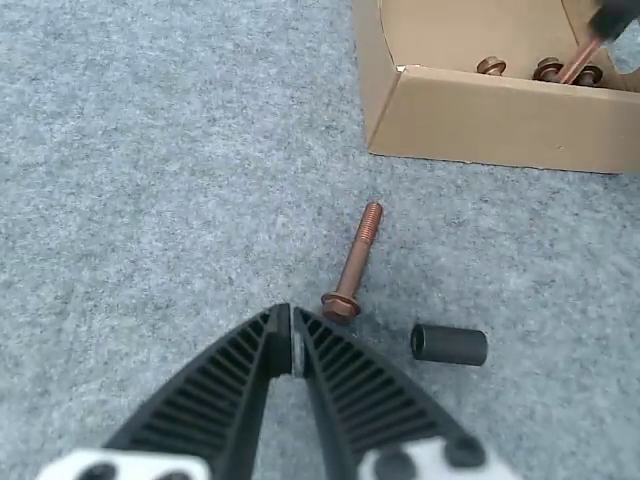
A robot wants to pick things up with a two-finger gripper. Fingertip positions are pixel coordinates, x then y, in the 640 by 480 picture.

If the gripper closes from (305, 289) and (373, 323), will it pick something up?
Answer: Yes

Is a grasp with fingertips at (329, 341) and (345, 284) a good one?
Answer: Yes

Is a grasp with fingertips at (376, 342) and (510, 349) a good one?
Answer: Yes

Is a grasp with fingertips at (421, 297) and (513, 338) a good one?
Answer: No

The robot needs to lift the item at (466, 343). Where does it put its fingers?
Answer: [[441, 310], [448, 388]]

